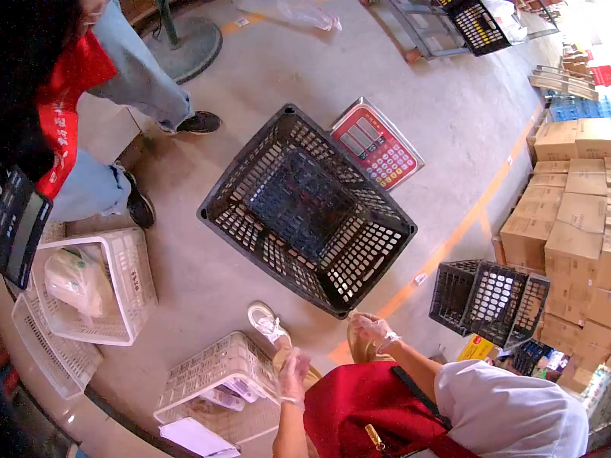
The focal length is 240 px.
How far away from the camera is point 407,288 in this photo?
1129mm

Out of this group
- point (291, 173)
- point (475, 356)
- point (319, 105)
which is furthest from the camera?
point (475, 356)

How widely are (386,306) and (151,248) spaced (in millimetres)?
1125

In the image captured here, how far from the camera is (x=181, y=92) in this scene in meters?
0.515

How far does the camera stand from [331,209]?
850mm

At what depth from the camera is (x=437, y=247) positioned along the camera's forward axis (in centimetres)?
115.3

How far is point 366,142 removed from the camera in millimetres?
543

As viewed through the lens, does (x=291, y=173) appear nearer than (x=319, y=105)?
Yes

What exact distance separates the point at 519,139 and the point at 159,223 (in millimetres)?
2859

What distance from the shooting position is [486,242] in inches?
51.06

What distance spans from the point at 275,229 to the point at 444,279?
96.2cm

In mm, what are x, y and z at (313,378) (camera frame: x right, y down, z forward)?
(15, 489, 659)

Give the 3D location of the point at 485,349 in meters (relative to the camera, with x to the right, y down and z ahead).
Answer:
(1.337, 0.926, 1.211)

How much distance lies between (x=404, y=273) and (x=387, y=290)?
0.125 metres

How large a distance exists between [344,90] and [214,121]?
0.608 meters

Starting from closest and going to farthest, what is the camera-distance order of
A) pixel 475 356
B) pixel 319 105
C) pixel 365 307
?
pixel 319 105
pixel 365 307
pixel 475 356

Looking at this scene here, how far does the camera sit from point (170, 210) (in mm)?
814

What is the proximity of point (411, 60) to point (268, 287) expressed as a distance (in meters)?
1.426

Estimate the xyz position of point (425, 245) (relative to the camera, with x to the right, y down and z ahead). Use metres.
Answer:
(0.629, 0.086, 1.127)

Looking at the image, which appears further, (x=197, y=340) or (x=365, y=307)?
(x=365, y=307)

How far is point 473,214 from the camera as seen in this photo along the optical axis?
1221 millimetres

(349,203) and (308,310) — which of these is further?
(308,310)

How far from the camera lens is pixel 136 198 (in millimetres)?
730
